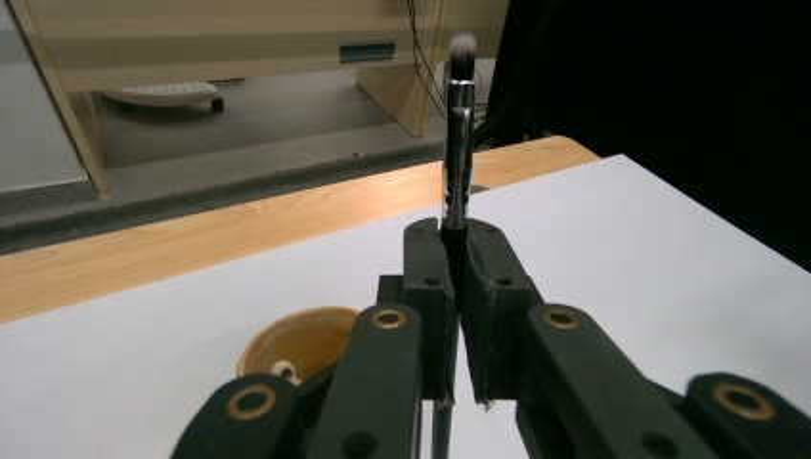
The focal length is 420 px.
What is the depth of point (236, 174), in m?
1.44
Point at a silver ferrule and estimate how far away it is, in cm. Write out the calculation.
Location: (458, 167)
Opposite edges: (456, 228), (460, 81)
Size in pixels = √((460 - 456)² + (228 - 81)²) = 147 px
Physical size ≈ 3.3 cm
Distance from the camera = focal length × physical size / size in pixels = 420 × 3.3 / 147 = 9.4 cm
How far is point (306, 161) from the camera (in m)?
1.56
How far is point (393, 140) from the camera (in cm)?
176.8
